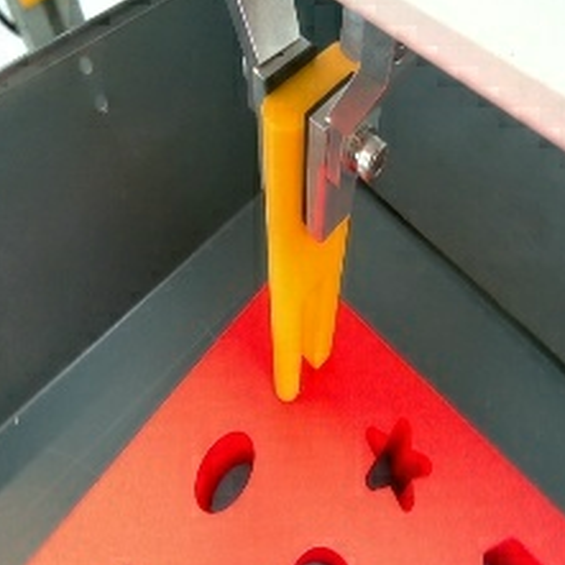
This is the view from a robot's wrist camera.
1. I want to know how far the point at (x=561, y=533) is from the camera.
The point at (x=561, y=533) sits about 0.203 metres away.
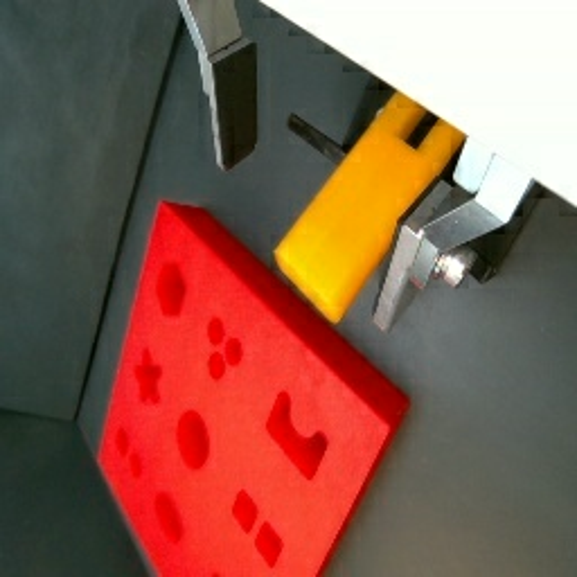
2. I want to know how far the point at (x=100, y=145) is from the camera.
The point at (x=100, y=145) sits about 0.372 metres away.
